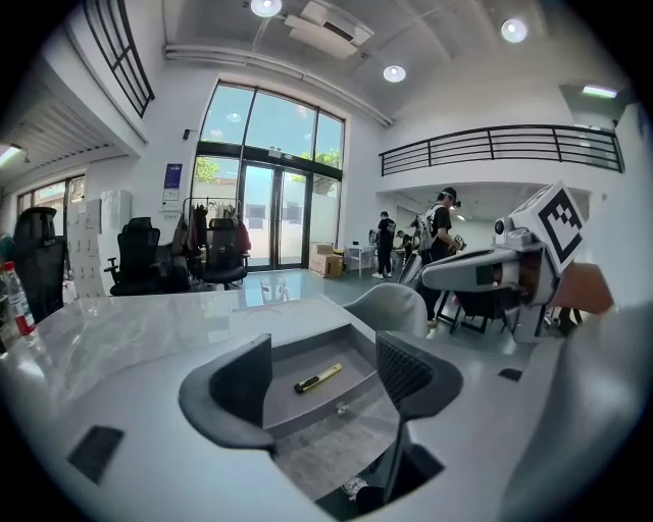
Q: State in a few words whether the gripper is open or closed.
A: The gripper is open.
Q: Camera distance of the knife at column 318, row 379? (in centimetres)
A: That's 22 cm.
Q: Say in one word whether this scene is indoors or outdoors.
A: Indoors
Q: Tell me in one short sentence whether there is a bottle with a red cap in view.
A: Yes, there is a bottle with a red cap at the left.
